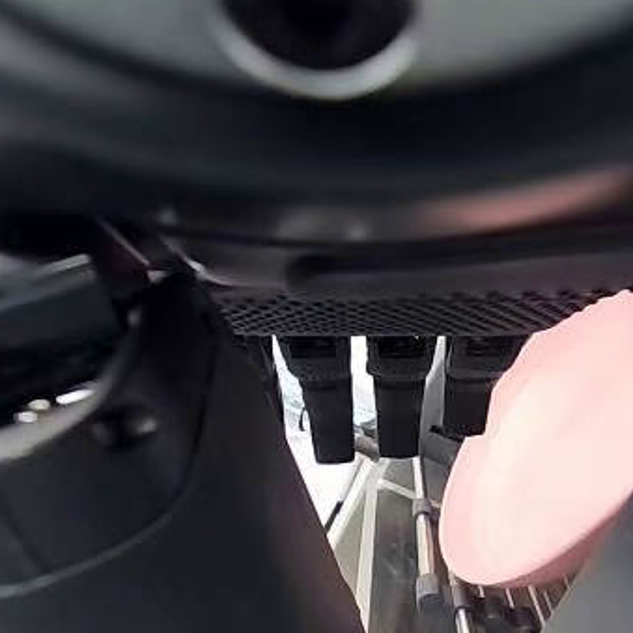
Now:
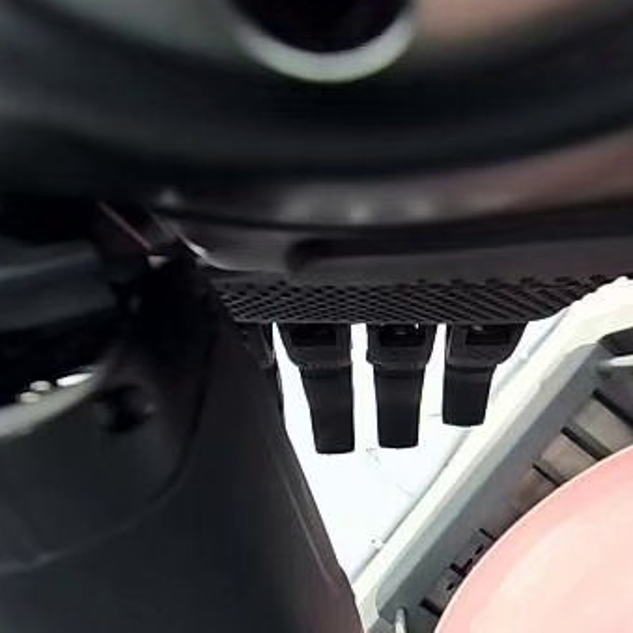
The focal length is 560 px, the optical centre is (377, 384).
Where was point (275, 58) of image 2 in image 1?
moved
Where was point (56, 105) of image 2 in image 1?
on the gripper
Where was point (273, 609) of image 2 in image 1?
on the gripper
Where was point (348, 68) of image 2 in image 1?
moved
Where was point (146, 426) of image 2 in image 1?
on the gripper
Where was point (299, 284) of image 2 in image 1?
on the gripper
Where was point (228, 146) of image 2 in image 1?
on the gripper
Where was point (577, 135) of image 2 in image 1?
on the gripper
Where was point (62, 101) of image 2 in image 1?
on the gripper
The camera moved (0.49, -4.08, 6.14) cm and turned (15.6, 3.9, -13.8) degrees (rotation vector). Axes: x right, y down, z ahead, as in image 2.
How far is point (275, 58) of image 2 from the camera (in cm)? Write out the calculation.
Match in image 1: it moved, so can't triangulate
Depth ~ 4.4 cm
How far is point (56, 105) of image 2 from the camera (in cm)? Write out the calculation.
Match in image 1: it moves with the camera, so can't triangulate
Depth ~ 4.4 cm
